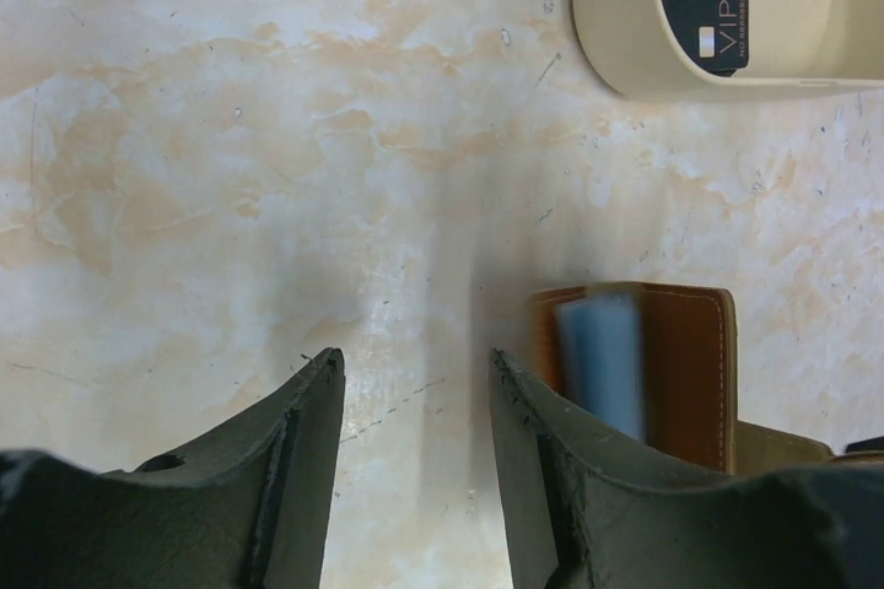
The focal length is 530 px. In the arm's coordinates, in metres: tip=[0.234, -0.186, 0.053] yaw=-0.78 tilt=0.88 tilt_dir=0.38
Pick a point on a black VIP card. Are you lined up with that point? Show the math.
Black VIP card: pixel (697, 33)
Spot straight below the gripper: (363, 340)
Error right in the picture ≈ 0.125 m
Error up in the picture ≈ 0.115 m
Picture right, in the arm's axes = (cos(yaw), sin(yaw)) = (cos(-0.78), sin(-0.78)) = (0.711, -0.703)
Picture up, in the arm's axes = (-sin(yaw), cos(yaw)) = (0.703, 0.711)
Move = error right × picture right + error up × picture up = 0.125 × (0.711, -0.703) + 0.115 × (0.703, 0.711) = (0.170, -0.006) m
Target = tip + move = (0.234, -0.186) + (0.170, -0.006) = (0.404, -0.192) m
Length of the move = √(0.170² + (-0.006)²) = 0.170 m
Lined up (within 0.02 m)? 0.170 ≥ 0.02, so no
